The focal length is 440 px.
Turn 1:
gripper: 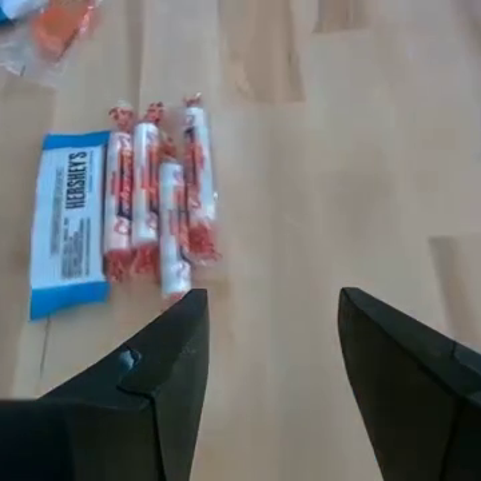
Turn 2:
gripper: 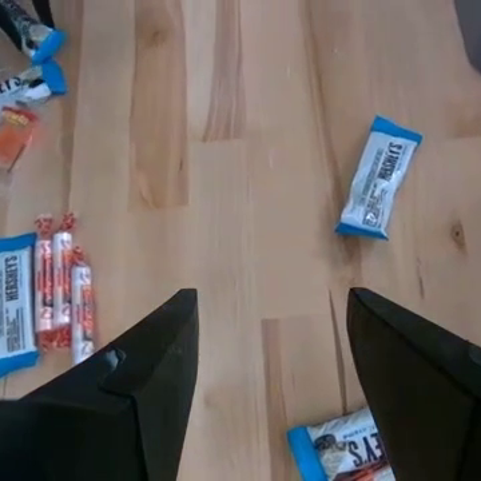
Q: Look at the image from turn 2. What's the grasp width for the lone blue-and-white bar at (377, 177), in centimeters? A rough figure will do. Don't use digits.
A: three centimetres
